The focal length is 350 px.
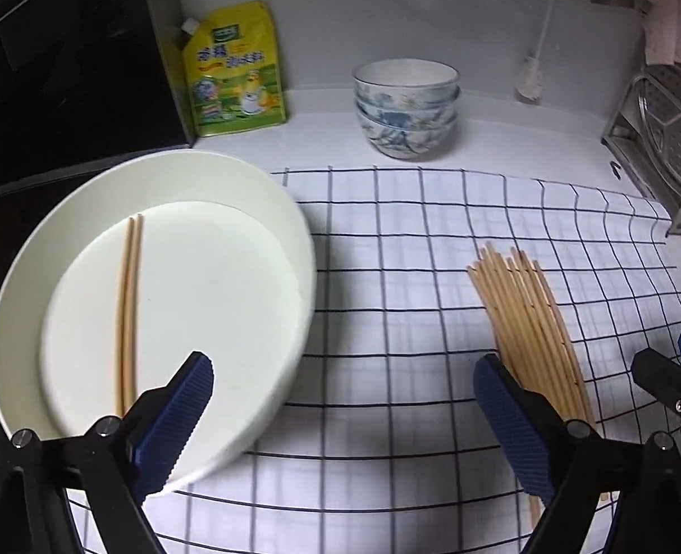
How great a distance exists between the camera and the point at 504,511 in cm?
18.5

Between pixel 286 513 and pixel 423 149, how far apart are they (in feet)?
1.208

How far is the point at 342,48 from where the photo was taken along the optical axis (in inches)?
14.78

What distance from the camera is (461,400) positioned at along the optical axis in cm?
23.7

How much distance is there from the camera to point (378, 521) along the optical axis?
189mm

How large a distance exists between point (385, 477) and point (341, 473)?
0.102 feet

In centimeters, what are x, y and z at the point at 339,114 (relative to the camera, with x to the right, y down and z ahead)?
(-0.1, -22.6, 44.5)

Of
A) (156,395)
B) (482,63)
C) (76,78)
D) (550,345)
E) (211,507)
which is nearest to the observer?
(156,395)

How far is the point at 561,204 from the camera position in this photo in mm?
327

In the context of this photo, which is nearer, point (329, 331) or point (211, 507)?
point (211, 507)

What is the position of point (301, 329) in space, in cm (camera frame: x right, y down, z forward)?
(-2.1, 2.8, 18.4)

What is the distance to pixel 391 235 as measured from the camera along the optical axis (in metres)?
0.321

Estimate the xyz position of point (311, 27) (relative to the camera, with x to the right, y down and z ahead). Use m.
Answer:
(-0.038, -0.314, 0.350)

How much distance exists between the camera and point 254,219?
301 millimetres

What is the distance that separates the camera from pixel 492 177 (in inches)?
13.14

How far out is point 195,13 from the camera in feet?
1.041

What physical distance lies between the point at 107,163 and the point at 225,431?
0.433 m

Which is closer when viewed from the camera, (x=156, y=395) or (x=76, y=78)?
(x=156, y=395)

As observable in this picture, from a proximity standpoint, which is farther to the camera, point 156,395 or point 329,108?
point 329,108

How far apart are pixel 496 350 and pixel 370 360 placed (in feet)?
0.342

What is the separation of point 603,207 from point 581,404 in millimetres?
239

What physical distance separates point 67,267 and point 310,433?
0.290 metres

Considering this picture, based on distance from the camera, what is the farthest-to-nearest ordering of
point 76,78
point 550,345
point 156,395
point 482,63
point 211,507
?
point 482,63 → point 76,78 → point 550,345 → point 211,507 → point 156,395
